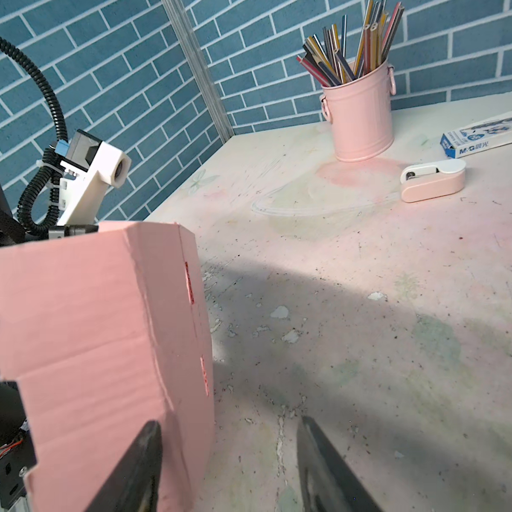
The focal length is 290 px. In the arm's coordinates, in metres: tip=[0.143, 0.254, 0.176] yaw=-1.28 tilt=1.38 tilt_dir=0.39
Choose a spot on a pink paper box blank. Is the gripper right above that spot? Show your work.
Pink paper box blank: pixel (99, 321)
Going straight down, the gripper lands: below the picture
Offset right in the picture: about -0.020 m
Offset up in the picture: about 0.017 m
Picture right, in the arm's axes = (cos(yaw), sin(yaw)) = (cos(-1.28), sin(-1.28)) = (0.287, -0.958)
Picture up, in the arm's axes = (-sin(yaw), cos(yaw)) = (0.958, 0.287)
Move = offset right * picture right + offset up * picture up = -0.020 * (0.287, -0.958) + 0.017 * (0.958, 0.287) = (0.011, 0.024) m
Goal = tip + move = (0.143, 0.254) + (0.011, 0.024) = (0.154, 0.278) m
Distance to move = sqrt(0.011^2 + 0.024^2) = 0.026 m
Lined up (within 0.02 m)? 0.026 >= 0.02, so no
